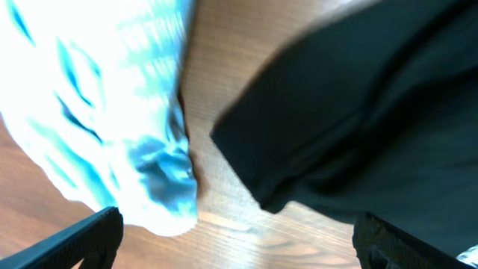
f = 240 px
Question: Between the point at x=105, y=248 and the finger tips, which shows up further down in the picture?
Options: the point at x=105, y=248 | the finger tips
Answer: the point at x=105, y=248

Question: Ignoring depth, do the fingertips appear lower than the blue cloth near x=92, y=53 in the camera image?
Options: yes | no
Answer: yes

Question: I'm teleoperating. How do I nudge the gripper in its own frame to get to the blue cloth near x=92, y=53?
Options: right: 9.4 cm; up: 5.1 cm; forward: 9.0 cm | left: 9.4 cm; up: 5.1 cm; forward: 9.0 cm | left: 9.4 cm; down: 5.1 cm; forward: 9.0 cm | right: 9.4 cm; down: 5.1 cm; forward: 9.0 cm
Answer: left: 9.4 cm; up: 5.1 cm; forward: 9.0 cm

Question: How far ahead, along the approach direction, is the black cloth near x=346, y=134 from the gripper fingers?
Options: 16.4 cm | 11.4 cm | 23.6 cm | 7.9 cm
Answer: 7.9 cm

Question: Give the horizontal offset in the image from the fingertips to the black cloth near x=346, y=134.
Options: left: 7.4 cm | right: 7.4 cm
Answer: right: 7.4 cm

